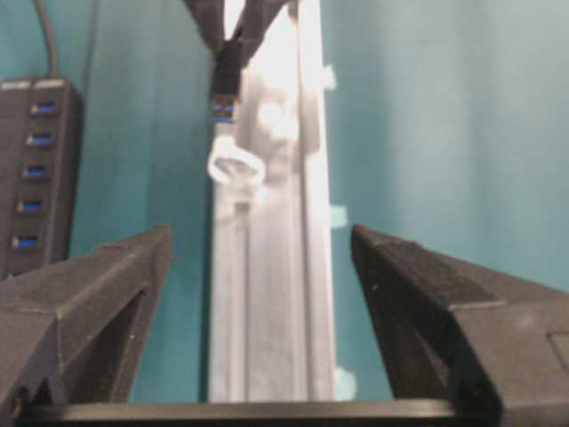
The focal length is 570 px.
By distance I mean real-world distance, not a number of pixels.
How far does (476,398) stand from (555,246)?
0.26 m

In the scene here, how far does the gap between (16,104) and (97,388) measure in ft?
0.89

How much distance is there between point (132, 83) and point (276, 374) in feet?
0.66

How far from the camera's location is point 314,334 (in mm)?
285

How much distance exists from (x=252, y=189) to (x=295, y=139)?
42mm

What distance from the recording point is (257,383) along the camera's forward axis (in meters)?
0.28

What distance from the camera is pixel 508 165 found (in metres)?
0.33

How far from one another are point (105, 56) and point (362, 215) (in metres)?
0.20

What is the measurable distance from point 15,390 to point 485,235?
28.2 cm

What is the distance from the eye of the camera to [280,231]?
303mm

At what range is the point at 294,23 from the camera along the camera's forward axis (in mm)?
350

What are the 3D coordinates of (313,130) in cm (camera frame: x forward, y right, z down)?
(32.2, 2.5, -4.5)

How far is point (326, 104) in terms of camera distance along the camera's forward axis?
34.9 centimetres

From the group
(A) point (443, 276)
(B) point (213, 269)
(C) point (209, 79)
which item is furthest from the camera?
(C) point (209, 79)

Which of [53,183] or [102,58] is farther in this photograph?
[102,58]

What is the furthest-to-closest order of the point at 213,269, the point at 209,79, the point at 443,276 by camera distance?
the point at 209,79 > the point at 213,269 > the point at 443,276

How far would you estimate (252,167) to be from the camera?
0.927 ft

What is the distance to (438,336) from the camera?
0.299ft

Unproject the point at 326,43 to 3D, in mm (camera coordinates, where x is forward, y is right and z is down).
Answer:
(363, 36, -106)

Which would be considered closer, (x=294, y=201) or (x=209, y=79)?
(x=294, y=201)

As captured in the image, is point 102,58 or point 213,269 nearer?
point 213,269

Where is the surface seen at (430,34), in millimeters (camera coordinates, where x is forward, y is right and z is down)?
(362, 102, -111)

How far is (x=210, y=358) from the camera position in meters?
0.28
